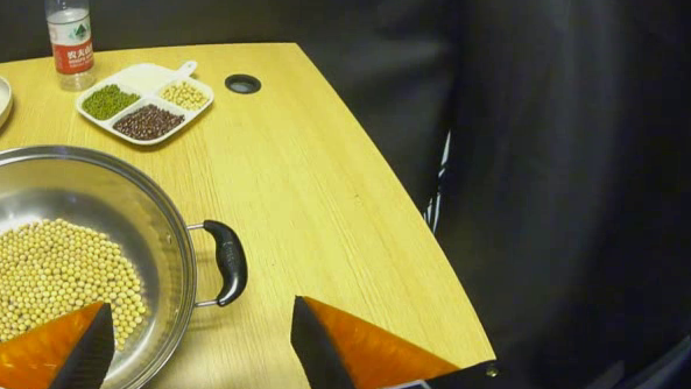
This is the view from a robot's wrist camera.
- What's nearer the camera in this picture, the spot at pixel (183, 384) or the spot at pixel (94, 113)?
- That's the spot at pixel (183, 384).
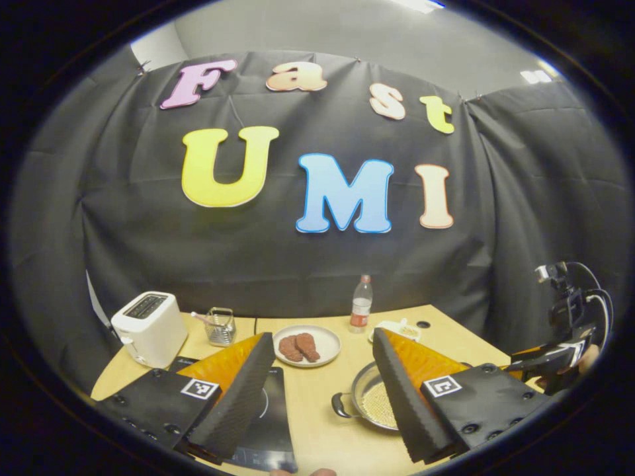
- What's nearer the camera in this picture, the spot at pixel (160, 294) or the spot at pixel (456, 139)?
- That's the spot at pixel (160, 294).
